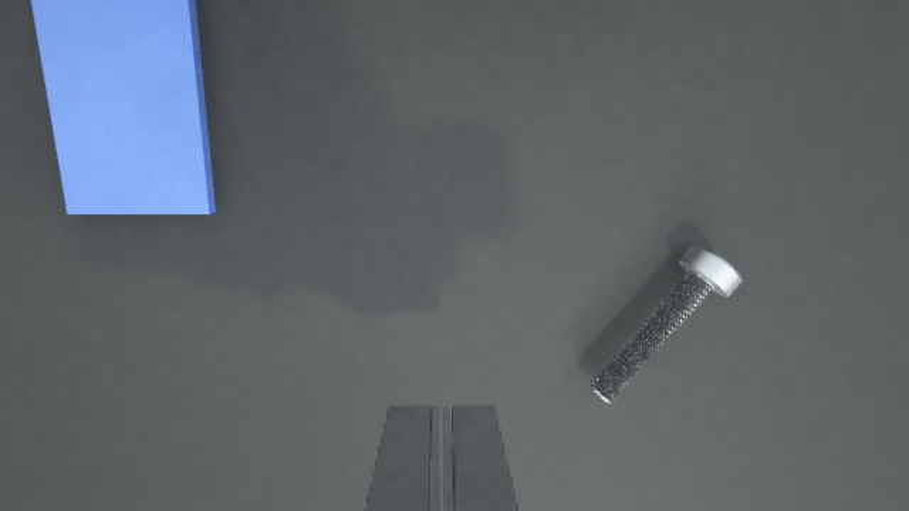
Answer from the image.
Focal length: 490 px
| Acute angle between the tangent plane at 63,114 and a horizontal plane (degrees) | 0 |
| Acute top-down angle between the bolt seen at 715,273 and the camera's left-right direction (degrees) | 51 |
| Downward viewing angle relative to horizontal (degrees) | 74 |
